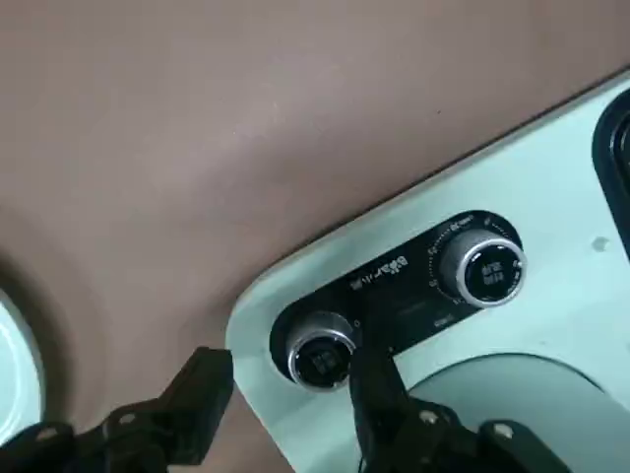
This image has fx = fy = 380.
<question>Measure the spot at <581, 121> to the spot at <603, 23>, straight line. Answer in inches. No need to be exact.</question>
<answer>approx. 4 inches</answer>
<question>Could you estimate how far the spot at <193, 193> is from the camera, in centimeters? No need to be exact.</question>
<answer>approx. 23 centimeters</answer>
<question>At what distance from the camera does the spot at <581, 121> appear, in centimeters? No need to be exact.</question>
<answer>approx. 18 centimeters</answer>
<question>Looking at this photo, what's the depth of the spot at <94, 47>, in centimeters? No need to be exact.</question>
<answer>approx. 21 centimeters</answer>
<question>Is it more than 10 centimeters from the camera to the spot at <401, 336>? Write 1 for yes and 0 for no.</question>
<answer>1</answer>
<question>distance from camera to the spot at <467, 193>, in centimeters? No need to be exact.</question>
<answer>approx. 18 centimeters</answer>
